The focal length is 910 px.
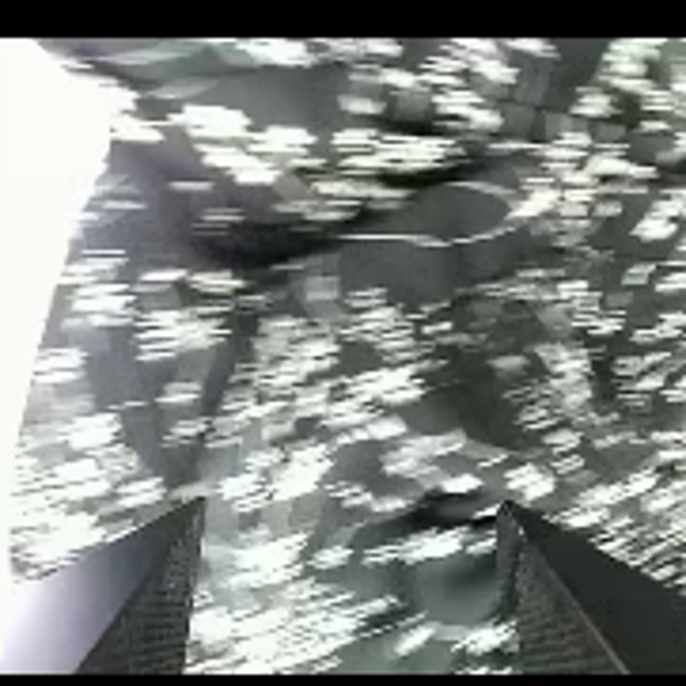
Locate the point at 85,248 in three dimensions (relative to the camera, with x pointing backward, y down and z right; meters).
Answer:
(-0.225, -0.023, -0.063)

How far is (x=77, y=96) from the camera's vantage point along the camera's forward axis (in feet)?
0.684

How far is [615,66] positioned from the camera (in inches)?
9.64

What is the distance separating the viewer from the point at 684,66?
25.1 centimetres

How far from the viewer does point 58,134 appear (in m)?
0.212

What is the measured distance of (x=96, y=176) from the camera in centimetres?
21.9

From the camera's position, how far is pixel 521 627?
0.363ft

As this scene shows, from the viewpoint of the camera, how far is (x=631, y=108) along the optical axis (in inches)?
9.92

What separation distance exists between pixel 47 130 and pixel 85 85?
1.4cm

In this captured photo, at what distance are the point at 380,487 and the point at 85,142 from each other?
4.53 inches

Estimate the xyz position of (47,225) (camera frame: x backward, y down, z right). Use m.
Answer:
(-0.222, -0.029, -0.072)

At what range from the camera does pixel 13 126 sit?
0.208 metres

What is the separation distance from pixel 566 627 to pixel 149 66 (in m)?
0.162

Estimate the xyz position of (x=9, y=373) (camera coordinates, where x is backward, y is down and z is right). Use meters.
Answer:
(-0.236, 0.008, -0.087)

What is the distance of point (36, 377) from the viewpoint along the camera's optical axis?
0.236 m
